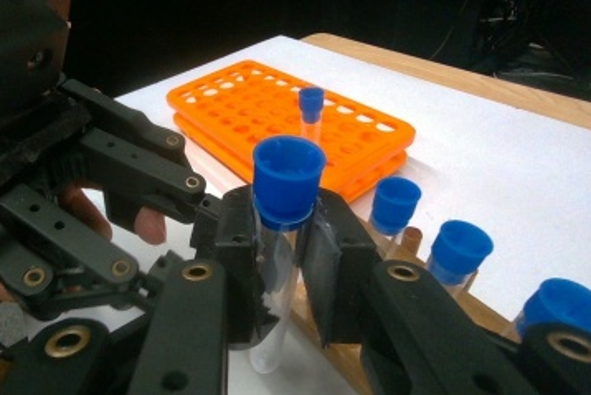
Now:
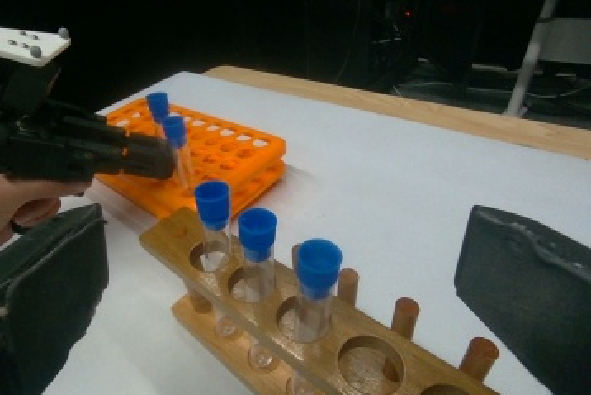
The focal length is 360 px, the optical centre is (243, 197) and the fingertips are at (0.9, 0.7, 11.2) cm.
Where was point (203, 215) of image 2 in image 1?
[380, 216]
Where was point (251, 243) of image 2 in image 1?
[451, 263]
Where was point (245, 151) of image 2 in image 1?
[366, 134]
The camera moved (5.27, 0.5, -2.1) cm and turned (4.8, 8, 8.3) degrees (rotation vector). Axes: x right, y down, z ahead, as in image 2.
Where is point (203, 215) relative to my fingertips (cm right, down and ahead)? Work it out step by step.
Match in image 1: (380, 216)
Lens distortion: small
Without the rotation = (380, 216) rotated by (-4.8, -8, -8.3) degrees = (329, 229)
Parallax in x = 329 − 203 = 126 px
Pixels from centre = 329 − 243 = 86 px
Depth = (focal length × move right − pixels from centre × move ahead) ÷ parallax = (360 × 5.27 − 86 × (-2.1)) ÷ 126 = (1897.2 − (-180.6)) ÷ 126 = 2077.8 ÷ 126 = 16.5 cm
Right of the camera = (x − centre x) × depth ÷ focal length = (203 − 243) × 16.5 ÷ 360 = -1.8 cm
Down from the camera = (y − centre y) × depth ÷ focal length = (215 − 197) × 16.5 ÷ 360 = 0.8 cm
Offset = (right, down, depth) − fingertips = (-1.8, 0.8, 16.5) − (0.9, 0.7, 11.2) = (-2.7, 0.1, 5.3) cm
Would closing now pinch that exact spot? no
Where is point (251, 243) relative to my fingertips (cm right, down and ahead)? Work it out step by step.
Match in image 1: (451, 263)
Lens distortion: small
Without the rotation = (451, 263) rotated by (-4.8, -8, -8.3) degrees = (400, 263)
Parallax in x = 400 − 251 = 149 px
Pixels from centre = 400 − 243 = 157 px
Depth = (focal length × move right − pixels from centre × move ahead) ÷ parallax = (360 × 5.27 − 157 × (-2.1)) ÷ 149 = (1897.2 − (-329.7)) ÷ 149 = 2226.9 ÷ 149 = 14.9 cm
Right of the camera = (x − centre x) × depth ÷ focal length = (251 − 243) × 14.9 ÷ 360 = 0.3 cm
Down from the camera = (y − centre y) × depth ÷ focal length = (243 − 197) × 14.9 ÷ 360 = 1.9 cm
Offset = (right, down, depth) − fingertips = (0.3, 1.9, 14.9) − (0.9, 0.7, 11.2) = (-0.6, 1.2, 3.7) cm
Would closing now pinch that exact spot? no
